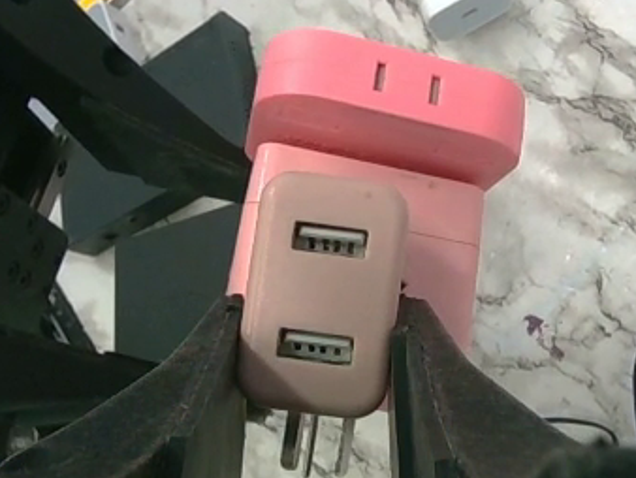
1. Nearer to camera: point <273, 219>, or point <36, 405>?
Point <273, 219>
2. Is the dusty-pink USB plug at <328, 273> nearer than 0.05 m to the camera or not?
No
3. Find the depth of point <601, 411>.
0.312 m
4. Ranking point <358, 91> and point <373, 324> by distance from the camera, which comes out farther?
Point <358, 91>
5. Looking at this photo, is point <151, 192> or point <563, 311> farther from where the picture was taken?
Point <151, 192>
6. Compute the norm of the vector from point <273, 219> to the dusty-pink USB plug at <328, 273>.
0.013 m
